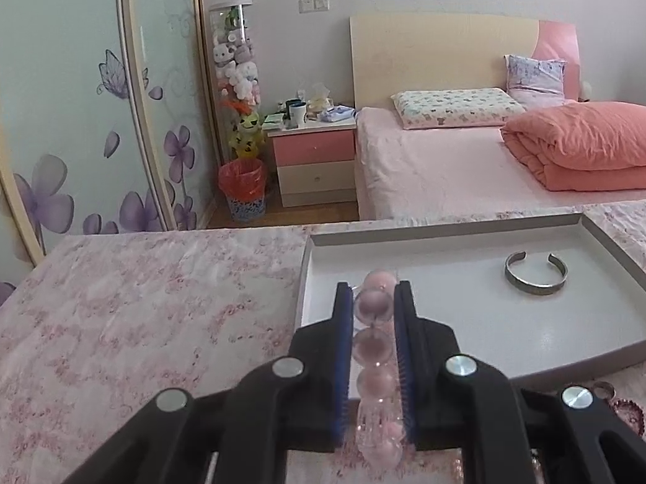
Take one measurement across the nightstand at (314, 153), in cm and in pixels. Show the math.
Real size ≈ 45.7 cm
Edges: (311, 121), (319, 203)
Size in pixels = √((319 − 311)² + (203 − 121)²) = 82 px
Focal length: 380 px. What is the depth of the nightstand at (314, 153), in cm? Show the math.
Distance = focal length × real size / size in pixels = 380 × 45.7 / 82 = 211.8 cm
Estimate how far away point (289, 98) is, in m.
2.21
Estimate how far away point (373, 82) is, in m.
2.14
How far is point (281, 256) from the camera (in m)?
0.43
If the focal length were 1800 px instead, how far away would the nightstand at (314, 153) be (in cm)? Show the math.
Distance = focal length × real size / size in pixels = 1800 × 45.7 / 82 = 1003.2 cm
